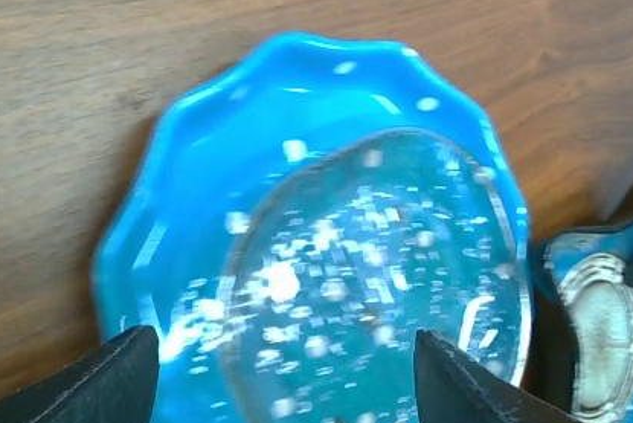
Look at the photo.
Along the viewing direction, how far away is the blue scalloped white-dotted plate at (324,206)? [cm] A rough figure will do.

21

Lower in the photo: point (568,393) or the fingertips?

point (568,393)

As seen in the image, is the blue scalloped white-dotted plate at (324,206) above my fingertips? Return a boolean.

true

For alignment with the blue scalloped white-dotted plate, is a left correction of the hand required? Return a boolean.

false

